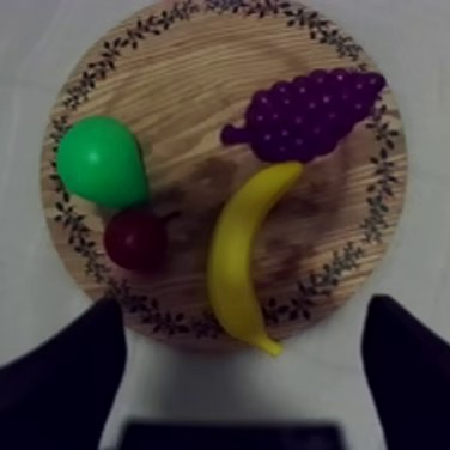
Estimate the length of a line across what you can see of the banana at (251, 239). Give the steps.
Actual span ≈ 12.4 cm
Edges: (240, 338), (260, 171)
Span in the image = √((260 − 240)² + (338 − 171)²) = 168 px
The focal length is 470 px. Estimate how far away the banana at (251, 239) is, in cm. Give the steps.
Distance = focal length × actual span / span in the image = 470 × 12.4 / 168 = 34.7 cm
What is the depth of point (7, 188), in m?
0.37
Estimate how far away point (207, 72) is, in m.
0.38
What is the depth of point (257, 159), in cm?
37.2
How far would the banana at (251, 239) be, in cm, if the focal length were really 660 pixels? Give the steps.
Distance = focal length × actual span / span in the image = 660 × 12.4 / 168 = 48.7 cm
